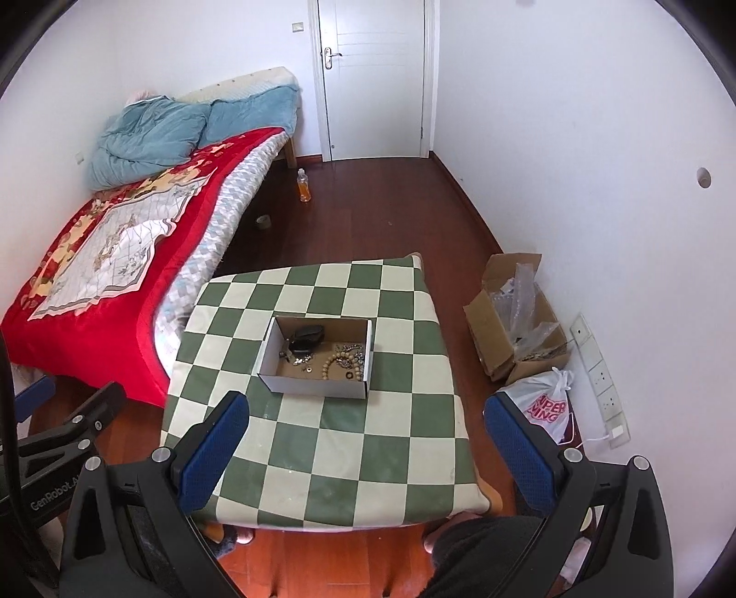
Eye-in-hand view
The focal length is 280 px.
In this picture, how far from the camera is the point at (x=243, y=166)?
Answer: Close to 110.1 cm.
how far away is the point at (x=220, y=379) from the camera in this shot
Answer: It's 48.0 cm away.
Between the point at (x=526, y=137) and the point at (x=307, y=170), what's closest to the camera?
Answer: The point at (x=526, y=137) is closer to the camera.
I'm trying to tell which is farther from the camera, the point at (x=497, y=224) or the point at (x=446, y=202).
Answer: The point at (x=446, y=202) is deeper.
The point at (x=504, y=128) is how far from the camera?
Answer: About 96.9 cm.
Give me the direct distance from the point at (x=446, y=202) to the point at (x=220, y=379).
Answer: Roughly 166.0 cm.
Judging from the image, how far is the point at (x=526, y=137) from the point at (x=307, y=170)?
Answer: Around 171.5 cm.
